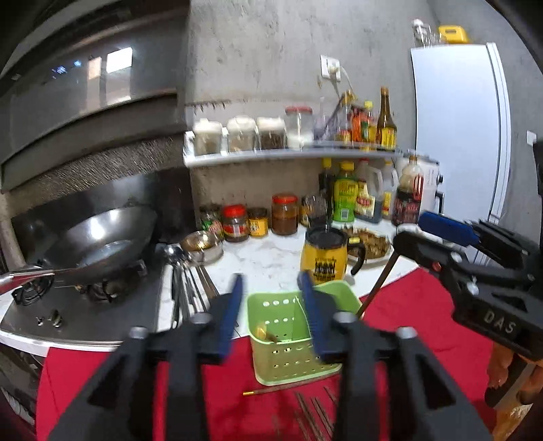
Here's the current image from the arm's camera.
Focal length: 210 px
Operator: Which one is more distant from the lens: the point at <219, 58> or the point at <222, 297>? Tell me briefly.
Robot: The point at <219, 58>.
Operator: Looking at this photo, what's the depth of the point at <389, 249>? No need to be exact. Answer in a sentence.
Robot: The depth is 55 cm.
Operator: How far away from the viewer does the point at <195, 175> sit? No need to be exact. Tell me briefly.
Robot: Looks like 61 cm.
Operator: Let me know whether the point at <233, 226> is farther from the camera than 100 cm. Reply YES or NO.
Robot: NO
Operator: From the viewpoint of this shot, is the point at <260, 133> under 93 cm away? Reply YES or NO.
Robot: YES
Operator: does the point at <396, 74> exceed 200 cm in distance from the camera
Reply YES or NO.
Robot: NO
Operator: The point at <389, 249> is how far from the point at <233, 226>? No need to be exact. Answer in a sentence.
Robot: They're about 48 cm apart.
